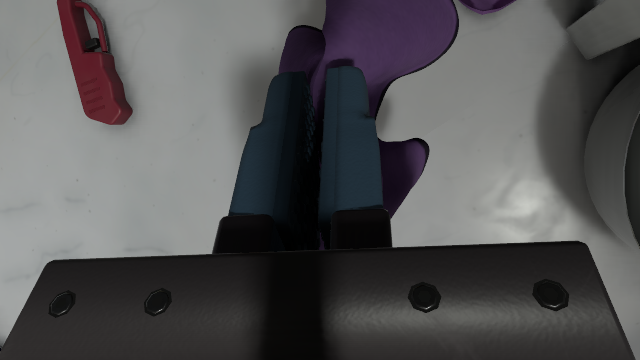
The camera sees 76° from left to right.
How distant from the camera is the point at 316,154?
0.12 meters

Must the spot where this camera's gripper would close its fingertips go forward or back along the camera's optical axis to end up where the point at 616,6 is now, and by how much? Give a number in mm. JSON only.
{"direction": "forward", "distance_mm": 90}

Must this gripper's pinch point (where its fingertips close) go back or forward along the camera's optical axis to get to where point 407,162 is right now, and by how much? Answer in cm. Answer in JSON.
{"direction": "forward", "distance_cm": 6.5}

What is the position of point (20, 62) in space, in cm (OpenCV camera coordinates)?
(-32.5, -12.7, 44.2)

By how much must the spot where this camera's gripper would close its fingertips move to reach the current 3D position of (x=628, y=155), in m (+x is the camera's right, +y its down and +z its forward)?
(0.157, 0.007, 0.080)

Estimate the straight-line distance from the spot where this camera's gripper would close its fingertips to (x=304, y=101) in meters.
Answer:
0.02

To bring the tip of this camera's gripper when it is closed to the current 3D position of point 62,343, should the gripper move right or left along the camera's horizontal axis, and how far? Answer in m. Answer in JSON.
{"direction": "left", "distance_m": 0.043}

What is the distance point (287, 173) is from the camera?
9.1cm

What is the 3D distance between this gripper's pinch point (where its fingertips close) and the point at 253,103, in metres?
0.26

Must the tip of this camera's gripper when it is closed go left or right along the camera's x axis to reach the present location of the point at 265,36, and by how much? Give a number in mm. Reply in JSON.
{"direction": "left", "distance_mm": 50}

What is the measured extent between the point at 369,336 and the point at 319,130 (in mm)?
77

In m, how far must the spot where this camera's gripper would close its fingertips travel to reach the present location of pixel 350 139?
0.04

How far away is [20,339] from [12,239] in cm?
51.9

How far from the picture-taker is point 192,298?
6.7cm

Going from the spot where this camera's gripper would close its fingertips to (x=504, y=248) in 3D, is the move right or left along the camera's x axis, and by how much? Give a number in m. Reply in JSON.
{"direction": "right", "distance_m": 0.027}

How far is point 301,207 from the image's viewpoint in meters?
0.10

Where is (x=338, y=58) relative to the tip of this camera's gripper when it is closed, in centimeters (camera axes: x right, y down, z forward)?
(0.4, -1.9, -0.1)

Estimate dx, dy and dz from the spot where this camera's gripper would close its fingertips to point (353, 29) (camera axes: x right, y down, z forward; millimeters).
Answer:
(10, -31, 7)

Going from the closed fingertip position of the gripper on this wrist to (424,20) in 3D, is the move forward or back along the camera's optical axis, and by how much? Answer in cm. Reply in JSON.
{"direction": "forward", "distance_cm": 4.1}

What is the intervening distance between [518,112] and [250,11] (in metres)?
0.24
